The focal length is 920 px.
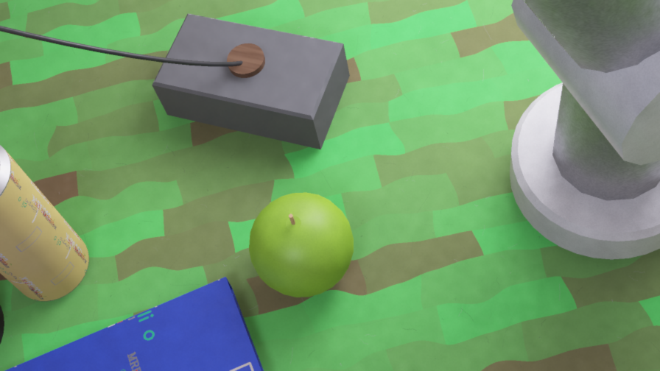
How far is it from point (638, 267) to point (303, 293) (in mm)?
213

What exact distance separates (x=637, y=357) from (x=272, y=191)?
10.40 inches

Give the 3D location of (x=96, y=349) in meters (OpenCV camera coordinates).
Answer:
(-0.149, 0.105, 0.586)

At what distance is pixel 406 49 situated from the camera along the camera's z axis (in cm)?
69.1

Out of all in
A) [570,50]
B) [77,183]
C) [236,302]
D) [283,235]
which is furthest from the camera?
[77,183]

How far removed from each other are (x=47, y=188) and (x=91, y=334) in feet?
0.44

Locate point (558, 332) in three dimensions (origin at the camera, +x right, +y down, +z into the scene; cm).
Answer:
(14.2, 9.1, 57.1)

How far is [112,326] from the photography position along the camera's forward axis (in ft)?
1.94

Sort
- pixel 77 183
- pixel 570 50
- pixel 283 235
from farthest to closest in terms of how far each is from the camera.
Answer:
pixel 77 183
pixel 283 235
pixel 570 50

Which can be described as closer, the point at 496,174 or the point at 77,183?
the point at 496,174

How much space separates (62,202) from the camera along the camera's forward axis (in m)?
0.67

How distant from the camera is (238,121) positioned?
659 millimetres

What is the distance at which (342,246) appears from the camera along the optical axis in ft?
1.86

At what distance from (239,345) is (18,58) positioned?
0.32m

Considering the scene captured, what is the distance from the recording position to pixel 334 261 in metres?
0.56

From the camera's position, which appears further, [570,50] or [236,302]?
[236,302]

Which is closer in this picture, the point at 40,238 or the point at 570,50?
the point at 570,50

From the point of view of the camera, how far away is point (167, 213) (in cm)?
64.9

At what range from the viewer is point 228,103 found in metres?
0.64

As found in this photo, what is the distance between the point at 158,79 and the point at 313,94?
11.4cm

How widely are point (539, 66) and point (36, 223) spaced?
365mm

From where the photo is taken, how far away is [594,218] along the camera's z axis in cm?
56.7

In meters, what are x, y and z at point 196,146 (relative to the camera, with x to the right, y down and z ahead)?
(-0.098, -0.029, 0.674)
